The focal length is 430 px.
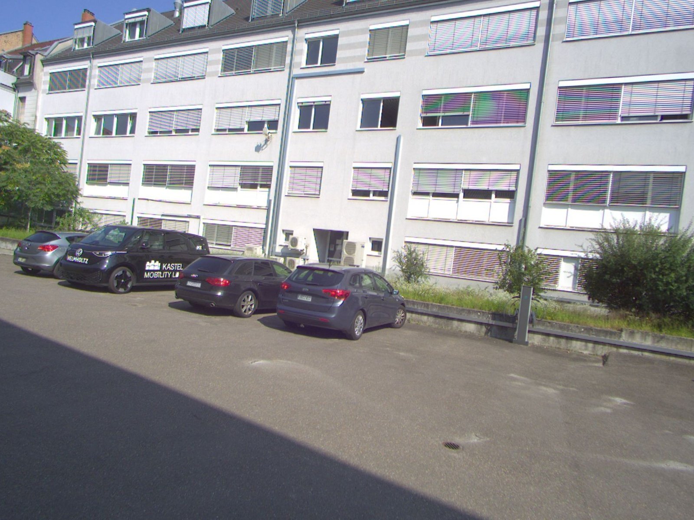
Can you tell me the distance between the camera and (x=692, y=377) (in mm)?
8800

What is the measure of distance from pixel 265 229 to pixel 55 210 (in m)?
17.7

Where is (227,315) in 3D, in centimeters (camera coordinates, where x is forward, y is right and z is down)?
(1024, -288, 130)

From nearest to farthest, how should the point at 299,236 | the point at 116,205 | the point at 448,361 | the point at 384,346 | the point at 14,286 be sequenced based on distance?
the point at 448,361 < the point at 384,346 < the point at 14,286 < the point at 299,236 < the point at 116,205

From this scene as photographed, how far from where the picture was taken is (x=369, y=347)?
8.28 metres

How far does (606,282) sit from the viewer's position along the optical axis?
11845mm

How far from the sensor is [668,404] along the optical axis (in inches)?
262

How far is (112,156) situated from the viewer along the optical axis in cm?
2677

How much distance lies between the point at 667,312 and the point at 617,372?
3.96m

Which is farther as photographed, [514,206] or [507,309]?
[514,206]

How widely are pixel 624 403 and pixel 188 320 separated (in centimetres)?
795

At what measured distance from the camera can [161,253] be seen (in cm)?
1284

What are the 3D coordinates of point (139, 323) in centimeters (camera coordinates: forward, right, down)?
(772, -381, 113)

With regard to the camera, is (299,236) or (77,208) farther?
(77,208)

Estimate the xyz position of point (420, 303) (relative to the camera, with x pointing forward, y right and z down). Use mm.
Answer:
(12660, 2145, 1240)

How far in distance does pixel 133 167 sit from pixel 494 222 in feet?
69.4

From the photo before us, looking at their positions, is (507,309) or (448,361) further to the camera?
(507,309)

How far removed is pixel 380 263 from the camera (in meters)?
19.1

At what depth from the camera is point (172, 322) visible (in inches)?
323

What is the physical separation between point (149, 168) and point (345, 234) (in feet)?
43.7

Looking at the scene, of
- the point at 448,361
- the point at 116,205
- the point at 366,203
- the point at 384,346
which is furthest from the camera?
the point at 116,205

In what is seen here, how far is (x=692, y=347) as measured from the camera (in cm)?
1000

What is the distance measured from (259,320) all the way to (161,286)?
6107mm
